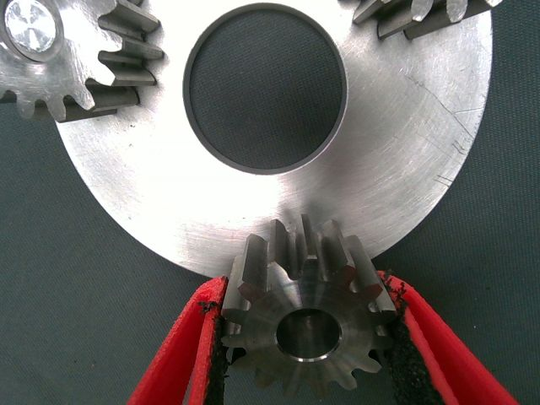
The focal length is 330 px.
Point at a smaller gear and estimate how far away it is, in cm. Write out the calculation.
Location: (308, 305)
Edges: (225, 296), (393, 317)
Apparent size = √((393 - 225)² + (317 - 296)²) = 169 px
True size ≈ 4.0 cm
Depth = focal length × true size / apparent size = 330 × 4.0 / 169 = 7.8 cm
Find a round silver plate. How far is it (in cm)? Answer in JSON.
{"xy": [394, 155], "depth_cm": 10.6}
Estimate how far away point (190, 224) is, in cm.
11.5
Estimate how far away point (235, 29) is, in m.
0.098
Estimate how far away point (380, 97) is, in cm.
10.0
